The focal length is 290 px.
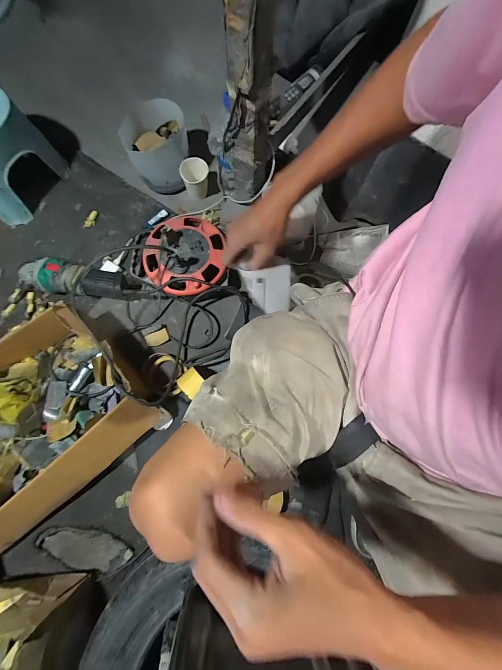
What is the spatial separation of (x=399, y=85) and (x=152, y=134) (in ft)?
2.29

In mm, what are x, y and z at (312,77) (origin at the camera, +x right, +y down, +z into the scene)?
(171, -718, 816)

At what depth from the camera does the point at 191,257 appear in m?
0.70

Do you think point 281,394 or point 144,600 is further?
point 144,600

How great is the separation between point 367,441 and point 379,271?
0.699ft

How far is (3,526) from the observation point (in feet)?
1.81

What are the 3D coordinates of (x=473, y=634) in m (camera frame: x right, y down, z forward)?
(0.146, 0.197, 0.193)

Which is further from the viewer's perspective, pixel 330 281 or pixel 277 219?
pixel 330 281

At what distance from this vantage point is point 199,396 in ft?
1.20

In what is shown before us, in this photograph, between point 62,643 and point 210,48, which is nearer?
point 62,643

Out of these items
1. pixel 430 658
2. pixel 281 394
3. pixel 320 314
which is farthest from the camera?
pixel 320 314

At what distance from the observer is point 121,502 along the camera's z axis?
652mm

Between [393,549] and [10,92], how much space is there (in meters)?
1.46

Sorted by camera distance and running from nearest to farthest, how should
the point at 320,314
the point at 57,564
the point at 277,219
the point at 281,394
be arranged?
the point at 281,394
the point at 320,314
the point at 277,219
the point at 57,564

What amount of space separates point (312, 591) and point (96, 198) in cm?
95.4

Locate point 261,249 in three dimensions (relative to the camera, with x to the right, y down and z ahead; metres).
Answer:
(0.015, -0.131, 0.448)

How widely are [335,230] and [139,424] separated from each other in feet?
2.38

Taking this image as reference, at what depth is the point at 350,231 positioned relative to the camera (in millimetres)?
804

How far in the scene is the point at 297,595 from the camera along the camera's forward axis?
18.3 centimetres

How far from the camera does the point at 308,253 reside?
816 millimetres

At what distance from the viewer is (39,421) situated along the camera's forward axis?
2.129 feet

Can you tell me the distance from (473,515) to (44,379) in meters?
0.80

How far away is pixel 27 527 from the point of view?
0.60 meters
